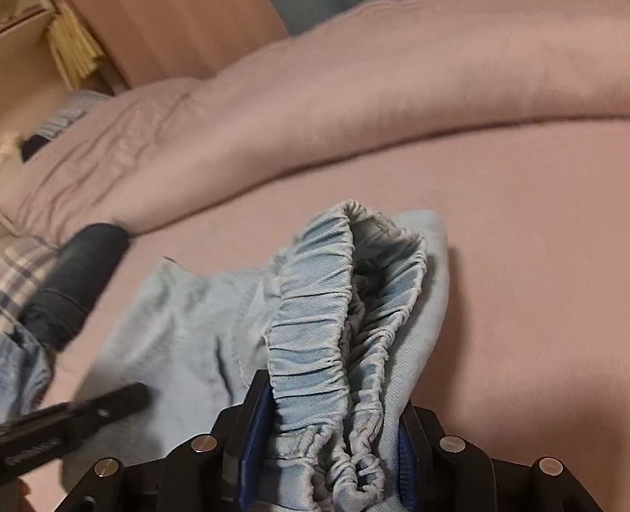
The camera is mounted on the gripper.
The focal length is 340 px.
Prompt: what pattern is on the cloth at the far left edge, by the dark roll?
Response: It has a plaid check pattern of dark lines on a light background.

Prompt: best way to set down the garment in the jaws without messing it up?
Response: Lower it flat, then open slowly.

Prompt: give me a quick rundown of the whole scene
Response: A black gripper with blue inner pads is holding a light blue denim garment by its gathered elastic band over a pink bed. More folded or rolled clothes, including a dark roll and some plaid fabric, sit off to the left. A rumpled pink cover runs across the back.

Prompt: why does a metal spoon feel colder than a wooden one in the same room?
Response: Metal conducts heat away from your hand faster than wood does.

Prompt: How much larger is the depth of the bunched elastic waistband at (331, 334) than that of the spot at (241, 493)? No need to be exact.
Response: roughly 3 centimeters

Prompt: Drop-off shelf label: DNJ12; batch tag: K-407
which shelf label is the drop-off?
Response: The drop-off shelf label is DNJ12.

